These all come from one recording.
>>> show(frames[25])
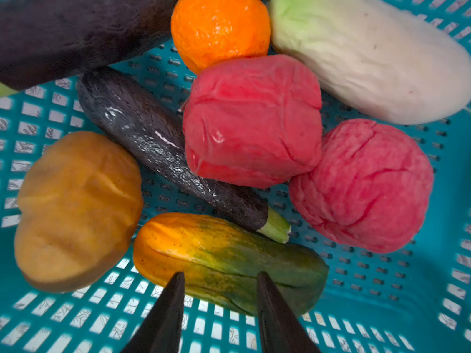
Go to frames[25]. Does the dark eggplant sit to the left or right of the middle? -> left
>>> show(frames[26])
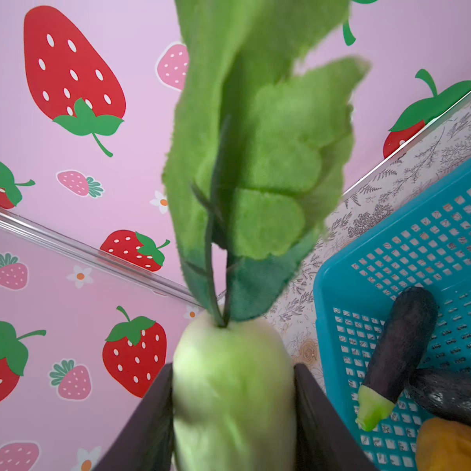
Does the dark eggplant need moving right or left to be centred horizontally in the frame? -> left
